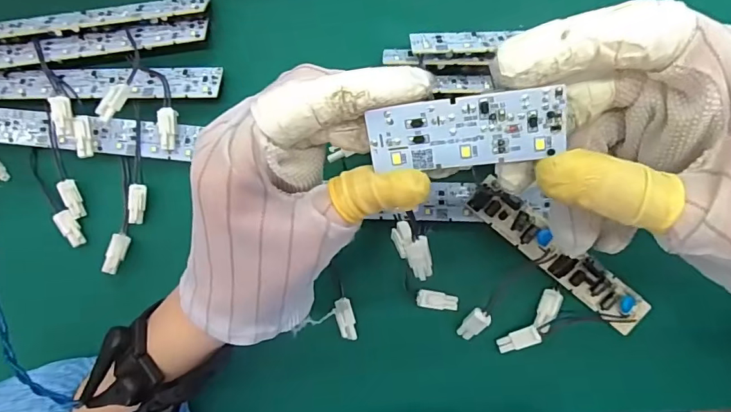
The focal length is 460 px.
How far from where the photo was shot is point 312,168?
17.9cm

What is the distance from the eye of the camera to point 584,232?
17.8 cm

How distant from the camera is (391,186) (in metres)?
0.16

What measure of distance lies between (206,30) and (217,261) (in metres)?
0.19

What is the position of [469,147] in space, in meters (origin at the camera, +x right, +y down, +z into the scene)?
(0.035, -0.020, 0.158)

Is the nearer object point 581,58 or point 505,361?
point 581,58

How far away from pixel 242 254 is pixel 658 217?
0.462 ft

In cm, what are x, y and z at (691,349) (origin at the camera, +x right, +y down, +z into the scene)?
(20.0, 8.8, 29.5)

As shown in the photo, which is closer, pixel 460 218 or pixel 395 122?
pixel 395 122

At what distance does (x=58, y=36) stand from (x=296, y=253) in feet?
0.89

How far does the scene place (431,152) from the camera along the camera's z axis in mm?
161

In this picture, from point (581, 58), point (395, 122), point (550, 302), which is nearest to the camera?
point (581, 58)

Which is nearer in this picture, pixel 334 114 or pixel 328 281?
pixel 334 114

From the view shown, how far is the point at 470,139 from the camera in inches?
6.18

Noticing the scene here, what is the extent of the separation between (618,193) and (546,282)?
0.527ft

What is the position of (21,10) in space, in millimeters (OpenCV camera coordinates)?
(-403, -229, 524)

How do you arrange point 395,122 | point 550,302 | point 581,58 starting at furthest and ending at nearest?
point 550,302
point 395,122
point 581,58

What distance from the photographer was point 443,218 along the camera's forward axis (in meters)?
0.29

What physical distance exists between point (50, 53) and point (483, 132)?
0.31m

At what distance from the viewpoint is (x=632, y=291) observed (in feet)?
0.95

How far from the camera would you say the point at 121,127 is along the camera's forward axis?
12.29 inches

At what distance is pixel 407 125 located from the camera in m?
0.16
